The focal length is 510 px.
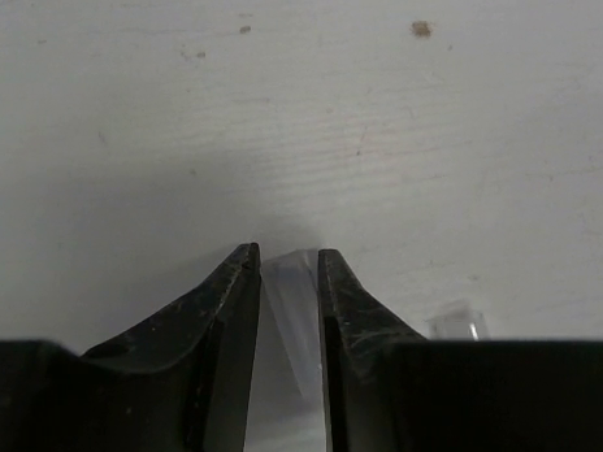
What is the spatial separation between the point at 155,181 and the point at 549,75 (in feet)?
0.429

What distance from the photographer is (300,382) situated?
6.18 inches

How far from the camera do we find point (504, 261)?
166 millimetres

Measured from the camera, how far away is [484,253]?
16.5 centimetres

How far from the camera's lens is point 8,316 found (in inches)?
5.60

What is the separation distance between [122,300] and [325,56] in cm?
9.3

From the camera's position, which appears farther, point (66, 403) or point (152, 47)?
point (152, 47)

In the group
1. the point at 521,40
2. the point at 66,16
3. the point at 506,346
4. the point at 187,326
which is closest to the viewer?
the point at 506,346

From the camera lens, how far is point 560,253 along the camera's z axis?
16.9 centimetres

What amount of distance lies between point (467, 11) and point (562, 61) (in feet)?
0.122

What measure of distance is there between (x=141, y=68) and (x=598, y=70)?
14.9 cm

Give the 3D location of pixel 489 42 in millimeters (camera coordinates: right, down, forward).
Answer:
(61, -59, 161)

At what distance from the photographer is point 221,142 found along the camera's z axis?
0.489 feet

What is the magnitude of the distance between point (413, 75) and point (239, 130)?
0.057m

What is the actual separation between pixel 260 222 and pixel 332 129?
0.117 ft

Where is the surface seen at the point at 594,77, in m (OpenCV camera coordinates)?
(0.099, -0.050, 0.168)

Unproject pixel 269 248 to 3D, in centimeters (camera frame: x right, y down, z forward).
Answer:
(-0.9, 0.7, 15.3)

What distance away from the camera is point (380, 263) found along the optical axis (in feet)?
0.522

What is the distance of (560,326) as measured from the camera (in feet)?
0.560

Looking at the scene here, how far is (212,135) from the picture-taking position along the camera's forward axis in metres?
0.148

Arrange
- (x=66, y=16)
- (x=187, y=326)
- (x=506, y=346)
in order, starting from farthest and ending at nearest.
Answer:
1. (x=66, y=16)
2. (x=187, y=326)
3. (x=506, y=346)

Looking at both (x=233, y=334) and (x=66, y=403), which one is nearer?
(x=66, y=403)
